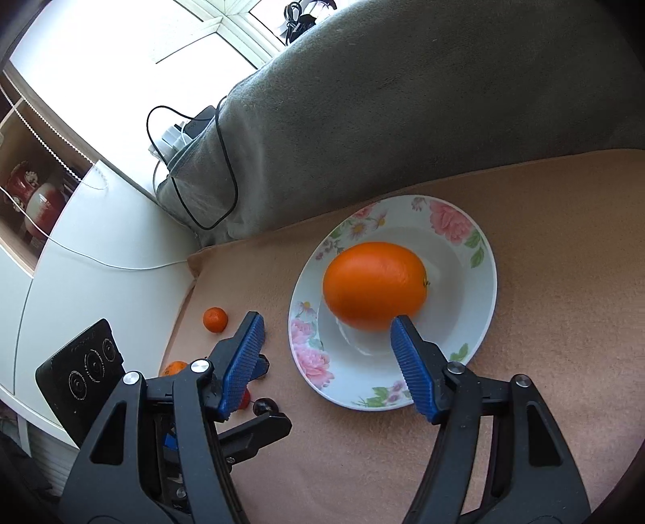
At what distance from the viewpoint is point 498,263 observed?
0.502 feet

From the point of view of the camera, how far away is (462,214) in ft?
0.531

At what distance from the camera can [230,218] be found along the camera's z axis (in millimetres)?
413

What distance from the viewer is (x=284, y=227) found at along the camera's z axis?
35.0 centimetres

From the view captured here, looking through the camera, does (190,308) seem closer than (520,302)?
No

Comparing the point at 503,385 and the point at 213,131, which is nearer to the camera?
the point at 503,385

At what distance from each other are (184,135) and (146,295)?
0.356m

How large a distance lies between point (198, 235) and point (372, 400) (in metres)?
0.519

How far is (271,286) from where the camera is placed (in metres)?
0.330

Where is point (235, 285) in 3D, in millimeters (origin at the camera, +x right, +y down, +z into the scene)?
(-149, 52, 399)

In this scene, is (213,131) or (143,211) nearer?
(213,131)

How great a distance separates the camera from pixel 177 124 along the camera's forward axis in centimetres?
34.1

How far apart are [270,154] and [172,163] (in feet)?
0.600

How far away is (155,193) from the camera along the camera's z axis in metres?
0.462

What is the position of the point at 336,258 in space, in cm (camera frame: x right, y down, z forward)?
(0.9, 0.3, 18.1)

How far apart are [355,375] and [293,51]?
254 millimetres

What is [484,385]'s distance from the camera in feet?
0.208

